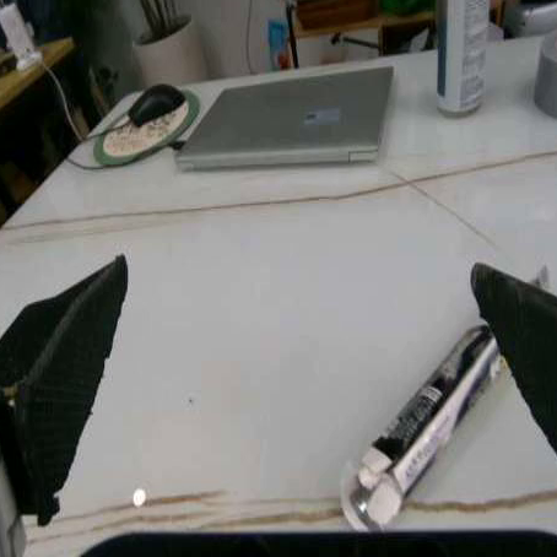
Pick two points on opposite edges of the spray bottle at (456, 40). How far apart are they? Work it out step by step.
True size ≈ 5.2 cm
Opposite edges: (438, 39), (486, 43)
Size in the image = sqrt((486 - 438)^2 + (43 - 39)^2) = 48 px
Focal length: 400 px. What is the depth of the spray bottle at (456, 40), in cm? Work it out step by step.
Depth = focal length * true size / size in the image = 400 * 5.2 / 48 = 43.3 cm
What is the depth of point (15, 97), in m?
1.421
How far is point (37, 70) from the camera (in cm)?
148.9
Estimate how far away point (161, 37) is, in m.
2.351
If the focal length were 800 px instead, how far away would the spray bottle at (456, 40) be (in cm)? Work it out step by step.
Depth = focal length * true size / size in the image = 800 * 5.2 / 48 = 86.7 cm
